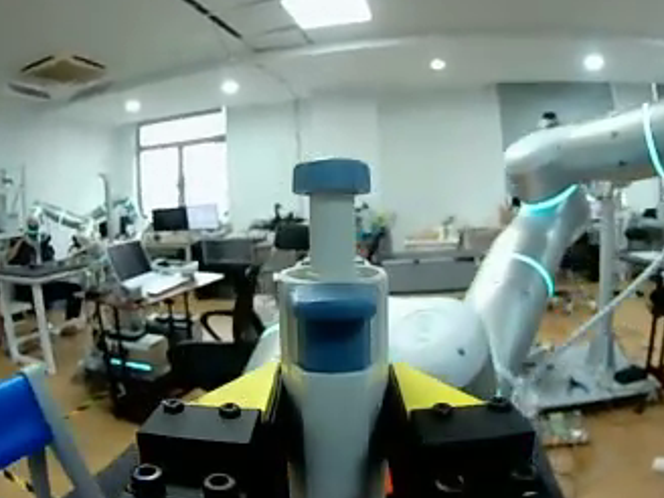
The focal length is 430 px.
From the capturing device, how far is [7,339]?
300.2 cm

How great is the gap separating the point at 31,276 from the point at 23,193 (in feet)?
7.13

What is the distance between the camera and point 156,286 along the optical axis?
7.114ft

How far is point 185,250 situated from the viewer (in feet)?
18.15

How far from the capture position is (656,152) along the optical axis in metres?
0.41

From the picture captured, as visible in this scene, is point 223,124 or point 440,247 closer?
point 440,247

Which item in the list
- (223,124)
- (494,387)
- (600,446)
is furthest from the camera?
(223,124)

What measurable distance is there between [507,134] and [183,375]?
4778 mm

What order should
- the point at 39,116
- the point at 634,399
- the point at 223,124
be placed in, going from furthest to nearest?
the point at 223,124 > the point at 39,116 > the point at 634,399

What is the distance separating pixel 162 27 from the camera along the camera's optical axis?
2.94 metres

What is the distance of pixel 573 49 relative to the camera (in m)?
3.56

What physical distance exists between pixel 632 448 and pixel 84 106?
19.512 feet

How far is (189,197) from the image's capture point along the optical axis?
19.185 ft

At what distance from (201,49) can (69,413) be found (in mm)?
3247

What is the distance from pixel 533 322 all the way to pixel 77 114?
20.154 ft

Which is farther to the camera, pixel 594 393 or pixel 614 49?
pixel 614 49

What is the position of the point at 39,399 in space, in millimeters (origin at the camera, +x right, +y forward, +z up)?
(-274, 321, -151)

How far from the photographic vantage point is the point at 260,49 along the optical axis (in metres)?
3.77

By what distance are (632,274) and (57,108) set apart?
7322 mm

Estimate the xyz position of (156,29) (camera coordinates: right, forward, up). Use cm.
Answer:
(-142.9, 293.6, 174.3)

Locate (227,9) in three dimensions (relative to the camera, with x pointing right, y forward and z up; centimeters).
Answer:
(-79.2, 279.5, 178.3)

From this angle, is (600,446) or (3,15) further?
(3,15)

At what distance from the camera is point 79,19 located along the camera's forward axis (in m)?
2.44
